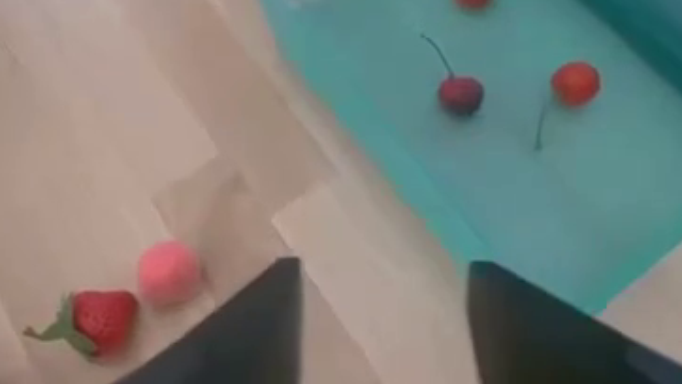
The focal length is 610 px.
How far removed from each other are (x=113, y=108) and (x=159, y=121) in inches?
1.17

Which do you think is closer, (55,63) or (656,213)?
(656,213)

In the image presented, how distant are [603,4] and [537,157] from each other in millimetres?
112

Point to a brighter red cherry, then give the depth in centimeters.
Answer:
[577, 81], 34.4 centimeters

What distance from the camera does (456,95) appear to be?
0.346 m

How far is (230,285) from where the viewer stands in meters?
0.318

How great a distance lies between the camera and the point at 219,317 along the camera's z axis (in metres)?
0.078

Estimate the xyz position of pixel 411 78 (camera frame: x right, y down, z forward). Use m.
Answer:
(0.042, -0.068, 0.366)

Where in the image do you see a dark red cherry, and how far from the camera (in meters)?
(462, 95), 0.346 meters

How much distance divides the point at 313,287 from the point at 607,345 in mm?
251

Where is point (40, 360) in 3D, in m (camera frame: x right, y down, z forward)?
(-0.151, 0.085, 0.305)

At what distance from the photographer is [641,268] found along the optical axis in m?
0.297

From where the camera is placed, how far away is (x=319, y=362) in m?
0.302

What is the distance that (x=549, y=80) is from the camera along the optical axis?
1.188ft

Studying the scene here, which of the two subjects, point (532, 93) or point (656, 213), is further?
point (532, 93)

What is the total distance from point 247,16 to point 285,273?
0.323 m

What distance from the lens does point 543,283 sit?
0.314 m

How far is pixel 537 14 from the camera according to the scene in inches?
14.99

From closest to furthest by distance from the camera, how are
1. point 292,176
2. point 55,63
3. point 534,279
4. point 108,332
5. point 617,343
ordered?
point 617,343 < point 108,332 < point 534,279 < point 292,176 < point 55,63
